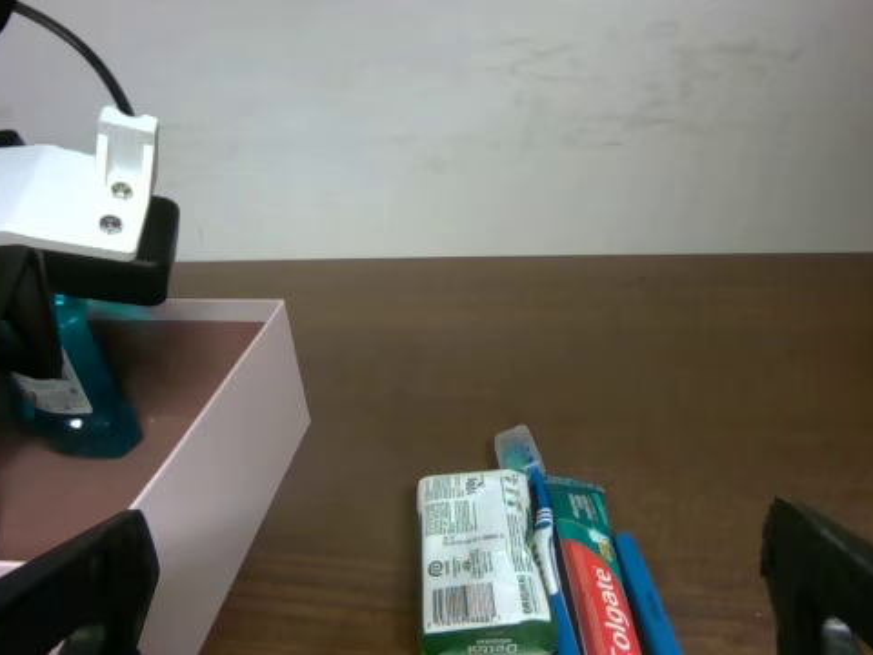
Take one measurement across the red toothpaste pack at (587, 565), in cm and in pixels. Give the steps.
Actual size: about 2.6 cm
Opposite edges: (566, 571), (618, 559)
Size in pixels = sqrt((618 - 566)^2 + (571 - 559)^2) = 53 px
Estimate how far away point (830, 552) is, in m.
0.08
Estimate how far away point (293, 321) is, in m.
0.53
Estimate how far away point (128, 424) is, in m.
0.38
